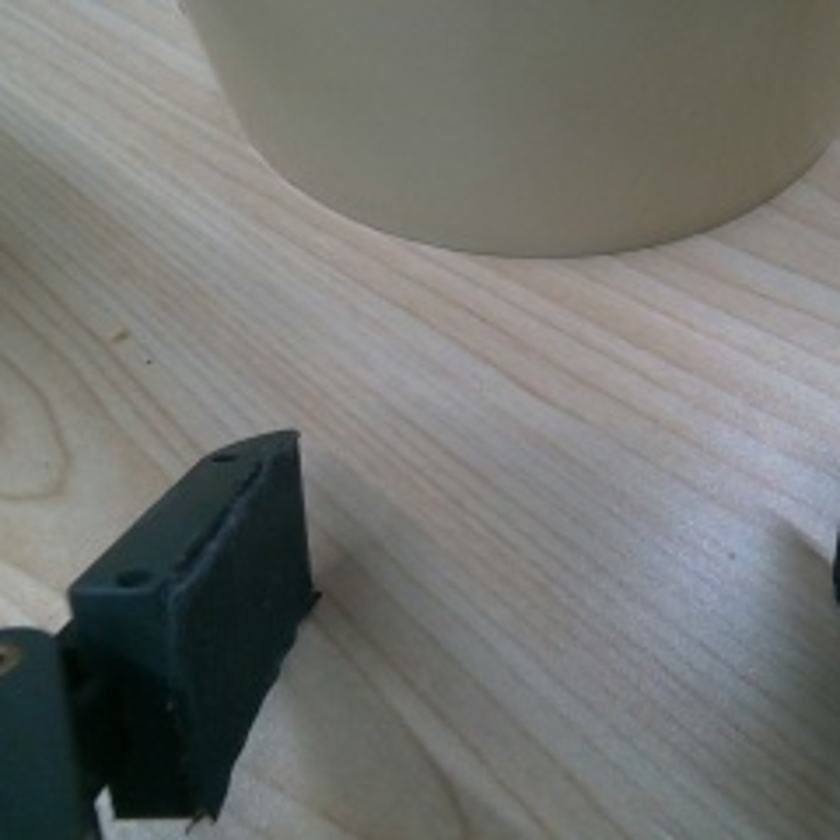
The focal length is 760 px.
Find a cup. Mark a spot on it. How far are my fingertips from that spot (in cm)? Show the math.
Where the fingertips would meet: pixel (570, 463), depth ≈ 11.2 cm
Cup: pixel (502, 127), depth ≈ 10.9 cm
Forward = object depth - fingertip depth = 10.9 - 11.2 = -0.3 cm
Right of the fingertips ≈ -1.0 cm
Down from the fingertips ≈ -4.9 cm
Straight-line distance = √(forward² + right² + down²) = √((-0.3)² + (-1.0)² + (-4.9)²) = 5.0 cm
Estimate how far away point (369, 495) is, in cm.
11.0
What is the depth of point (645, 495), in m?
0.11
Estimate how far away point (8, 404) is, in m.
0.12
